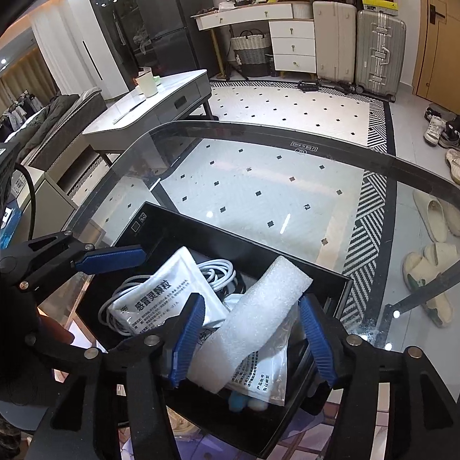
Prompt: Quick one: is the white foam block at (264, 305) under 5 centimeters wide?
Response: yes

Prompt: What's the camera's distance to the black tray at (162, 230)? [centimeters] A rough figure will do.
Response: 20 centimeters

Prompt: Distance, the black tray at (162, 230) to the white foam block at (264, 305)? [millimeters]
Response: 133 millimeters

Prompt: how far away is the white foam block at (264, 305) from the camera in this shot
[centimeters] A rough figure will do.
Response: 12 centimeters

